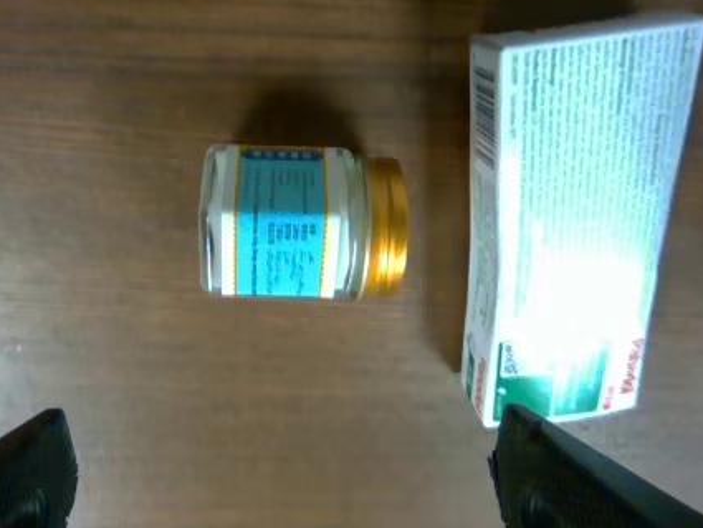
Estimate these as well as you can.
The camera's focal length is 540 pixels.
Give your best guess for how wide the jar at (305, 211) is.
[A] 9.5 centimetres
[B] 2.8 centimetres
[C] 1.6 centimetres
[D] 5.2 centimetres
[D] 5.2 centimetres
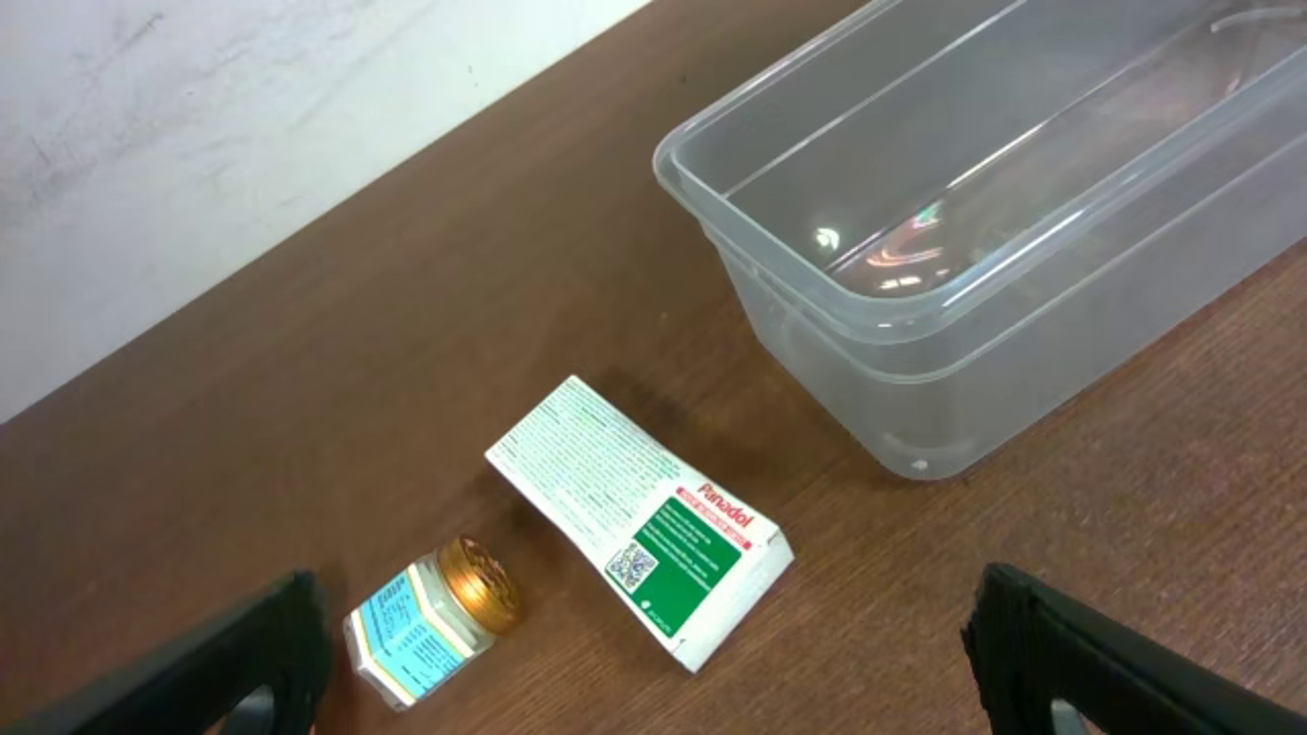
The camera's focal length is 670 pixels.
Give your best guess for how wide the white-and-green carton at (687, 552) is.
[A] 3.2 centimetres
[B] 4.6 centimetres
[B] 4.6 centimetres
